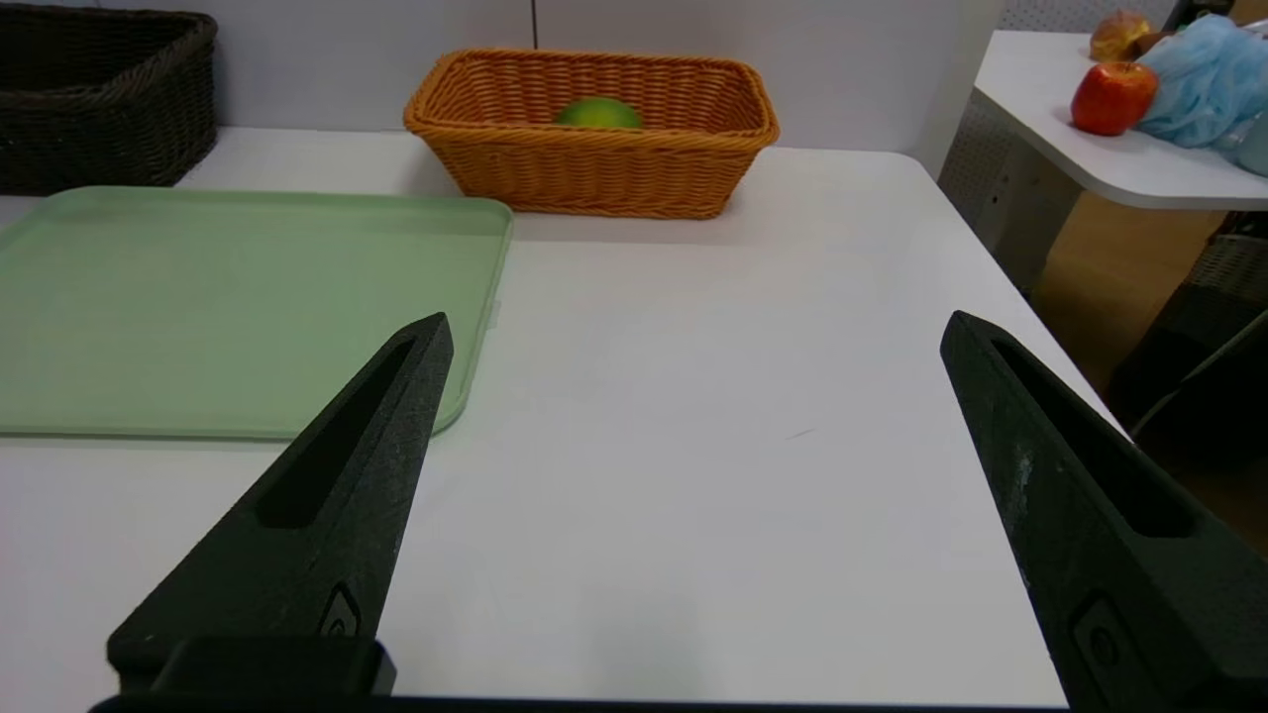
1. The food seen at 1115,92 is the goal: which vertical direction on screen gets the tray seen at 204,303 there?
up
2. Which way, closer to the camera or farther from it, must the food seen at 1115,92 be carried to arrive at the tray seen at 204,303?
closer
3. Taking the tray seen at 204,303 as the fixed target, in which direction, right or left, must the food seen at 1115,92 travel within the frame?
left
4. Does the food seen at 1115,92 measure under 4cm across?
no
